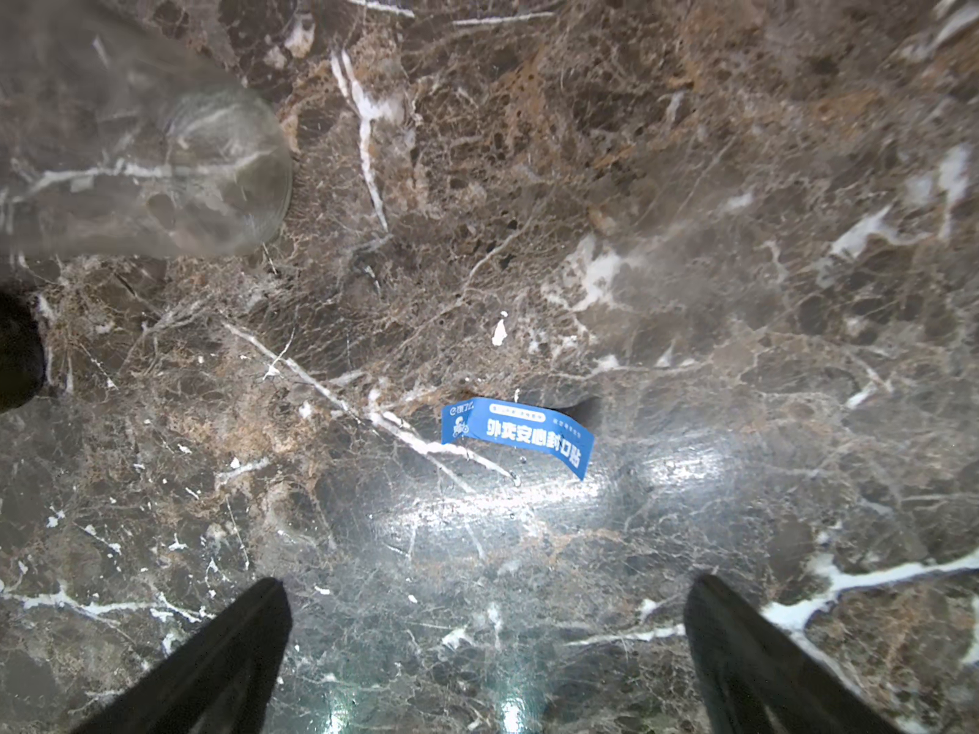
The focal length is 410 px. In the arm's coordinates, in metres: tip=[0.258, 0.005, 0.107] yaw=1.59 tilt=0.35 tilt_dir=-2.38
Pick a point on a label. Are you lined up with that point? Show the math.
Label: pixel (516, 435)
Where the gripper would land: (541, 437)
Gap right in the picture ~ -0.011 m
Gap up in the picture ~ 0.000 m
Picture right, in the arm's axes = (cos(yaw), sin(yaw)) = (cos(1.59), sin(1.59)) = (-0.019, 1.000)
Picture up, in the arm's axes = (-sin(yaw), cos(yaw)) = (-1.000, -0.019)
Move = gap right * picture right + gap up * picture up = -0.011 * (-0.019, 1.000) + 0.000 * (-1.000, -0.019) = (0.000, -0.011) m
Target = tip + move = (0.258, 0.005) + (0.000, -0.011) = (0.258, -0.006) m
Distance to move = sqrt(0.000**2 + (-0.011)**2) = 0.011 m
Lined up (within 0.02 m)? 0.011 < 0.02, so yes
